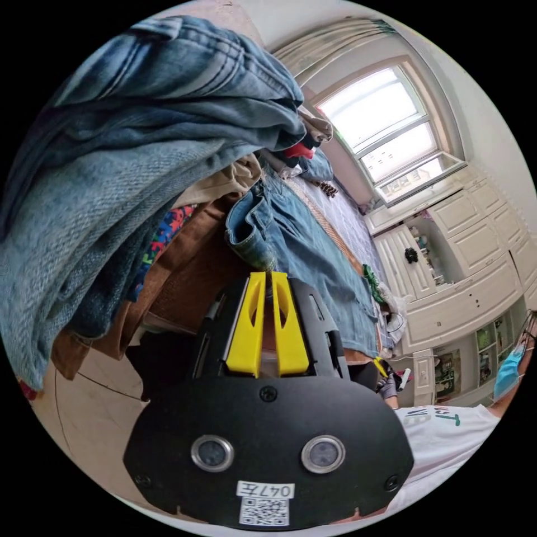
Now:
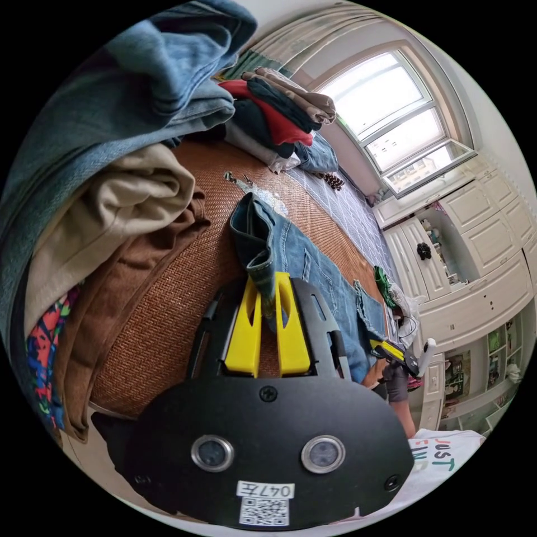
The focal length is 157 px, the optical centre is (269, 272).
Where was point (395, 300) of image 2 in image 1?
[382, 296]
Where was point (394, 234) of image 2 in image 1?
[383, 240]
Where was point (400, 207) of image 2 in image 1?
[390, 215]
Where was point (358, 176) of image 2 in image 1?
[352, 186]
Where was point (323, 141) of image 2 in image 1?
[321, 154]
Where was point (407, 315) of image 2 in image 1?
[394, 311]
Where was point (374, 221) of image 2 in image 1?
[365, 228]
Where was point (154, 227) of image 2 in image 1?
[242, 191]
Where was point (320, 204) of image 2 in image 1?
[317, 207]
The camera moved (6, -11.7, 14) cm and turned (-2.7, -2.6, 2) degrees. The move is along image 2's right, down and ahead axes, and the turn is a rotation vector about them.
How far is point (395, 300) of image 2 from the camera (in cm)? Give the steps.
Same point in image 1: (382, 296)
Lens distortion: too large to triangulate
Estimated depth ~ 122.5 cm
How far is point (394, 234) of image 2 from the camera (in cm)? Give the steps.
Same point in image 1: (383, 240)
Lens distortion: too large to triangulate
Estimated depth ~ 197.7 cm
